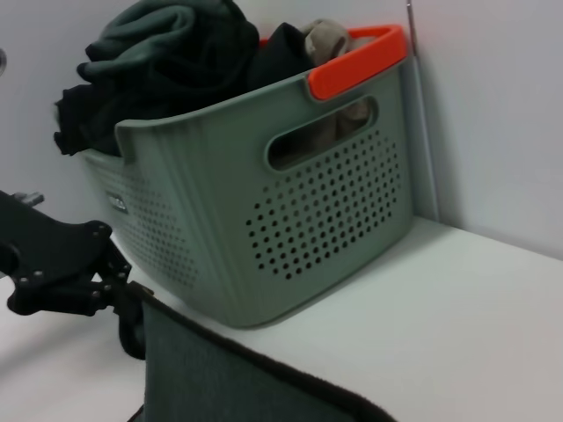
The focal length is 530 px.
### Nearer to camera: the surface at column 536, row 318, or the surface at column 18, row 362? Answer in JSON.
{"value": "surface at column 536, row 318"}

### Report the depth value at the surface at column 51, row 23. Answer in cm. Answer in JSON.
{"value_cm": 67}

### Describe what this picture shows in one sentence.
A basket filled with dark and beige fabric sits on a white surface against a white wall, with part of a black gripper in the foreground.

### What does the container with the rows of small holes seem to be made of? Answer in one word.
Plastic

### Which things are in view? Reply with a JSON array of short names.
["laundry basket", "clothes", "robot gripper", "white surface", "white wall"]

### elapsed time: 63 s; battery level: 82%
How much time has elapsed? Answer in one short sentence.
The elapsed time is 63 seconds.

